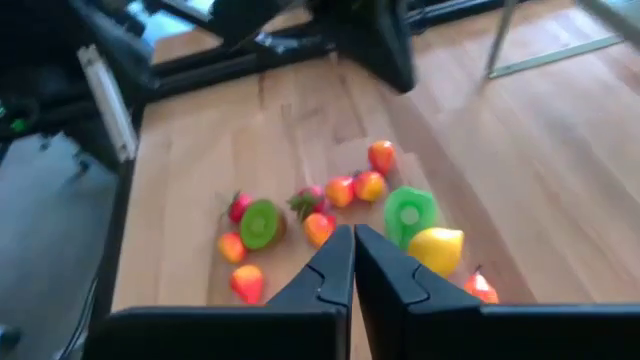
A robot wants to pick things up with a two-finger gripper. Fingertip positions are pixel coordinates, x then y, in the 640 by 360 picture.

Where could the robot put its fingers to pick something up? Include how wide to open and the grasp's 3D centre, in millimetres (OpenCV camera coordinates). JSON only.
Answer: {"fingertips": [[315, 180], [350, 215]], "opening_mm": 61, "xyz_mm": [7, 19, 356]}

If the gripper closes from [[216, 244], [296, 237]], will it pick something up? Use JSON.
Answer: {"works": true}

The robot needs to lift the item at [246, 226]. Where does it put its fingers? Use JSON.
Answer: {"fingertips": [[225, 221], [292, 230]]}

